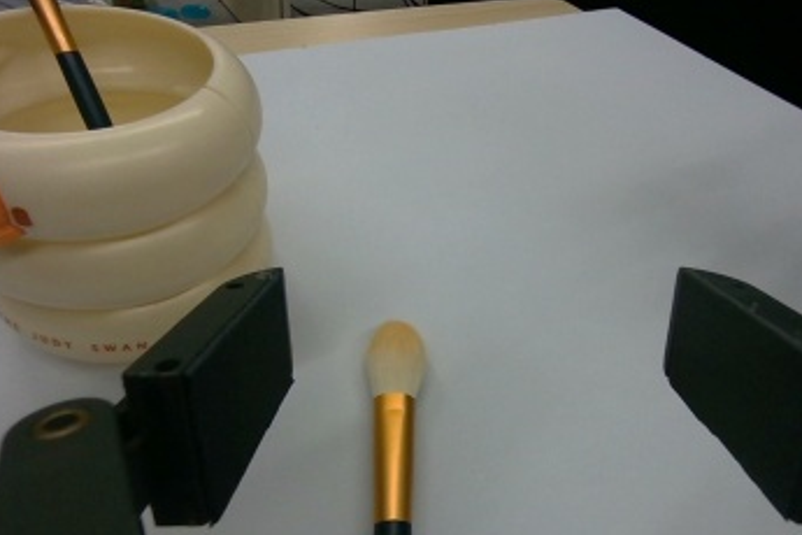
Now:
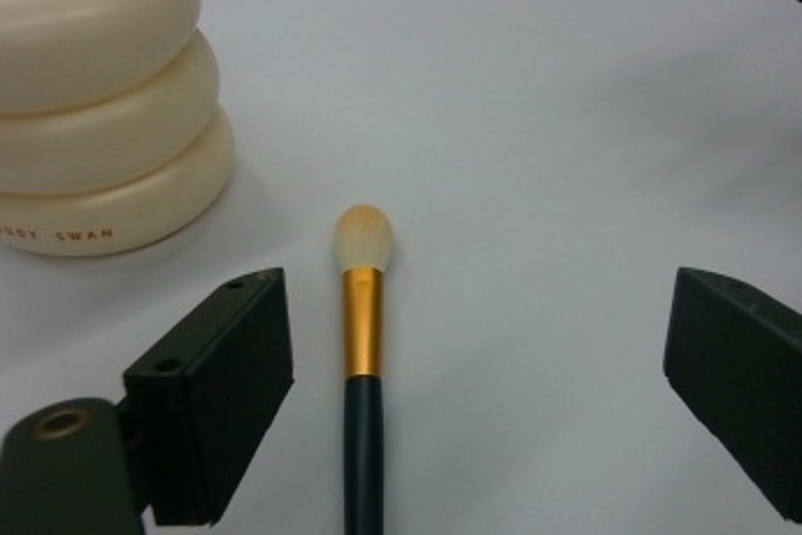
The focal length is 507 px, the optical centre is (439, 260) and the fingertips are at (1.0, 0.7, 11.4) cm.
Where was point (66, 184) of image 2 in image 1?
[109, 303]
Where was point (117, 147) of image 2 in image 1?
[165, 268]
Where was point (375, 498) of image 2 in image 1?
out of view
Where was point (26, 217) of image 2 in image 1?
[63, 328]
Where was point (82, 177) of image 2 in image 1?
[127, 297]
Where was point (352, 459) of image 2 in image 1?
out of view
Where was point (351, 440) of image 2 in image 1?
out of view
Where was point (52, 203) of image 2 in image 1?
[92, 317]
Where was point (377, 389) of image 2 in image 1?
[407, 531]
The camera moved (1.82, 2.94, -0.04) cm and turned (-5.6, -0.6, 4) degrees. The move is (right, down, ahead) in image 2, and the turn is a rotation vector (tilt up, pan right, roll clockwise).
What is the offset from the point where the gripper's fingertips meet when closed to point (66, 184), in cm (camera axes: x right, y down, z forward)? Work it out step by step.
Same point in image 1: (109, 303)
Lens distortion: small
Without the rotation = (109, 303) rotated by (5.6, 0.6, -4) degrees = (120, 276)
Shift in y = 276 - 184 = 92 px
Pixels from centre = 276 - 260 = 16 px
Depth = (focal length × move down - pixels from centre × move ahead) / shift = (507 × 2.94 - 16 × (-0.04)) / 92 = (1490.58 - (-0.64)) / 92 = 1491.22 / 92 = 16.2 cm
Right of the camera ≈ -12.1 cm
Down from the camera ≈ -2.5 cm
From the fingertips = (right, down, depth) - fingertips = (-12.1, -2.5, 16.2) - (1.0, 0.7, 11.4) = (-13.1, -3.2, 4.8) cm
Would closing now pinch that exact spot? no
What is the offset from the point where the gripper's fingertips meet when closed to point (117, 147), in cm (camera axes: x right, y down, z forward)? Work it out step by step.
Same point in image 1: (165, 268)
Lens distortion: small
Without the rotation = (165, 268) rotated by (5.6, 0.6, -4) degrees = (171, 237)
Shift in y = 237 - 147 = 90 px
Pixels from centre = 237 - 260 = -23 px
Depth = (focal length × move down - pixels from centre × move ahead) / shift = (507 × 2.94 - (-23) × (-0.04)) / 90 = (1490.58 - 0.92) / 90 = 1489.66 / 90 = 16.6 cm
Right of the camera ≈ -10.7 cm
Down from the camera ≈ -3.8 cm
From the fingertips = (right, down, depth) - fingertips = (-10.7, -3.8, 16.6) - (1.0, 0.7, 11.4) = (-11.7, -4.5, 5.2) cm
Would closing now pinch that exact spot? no
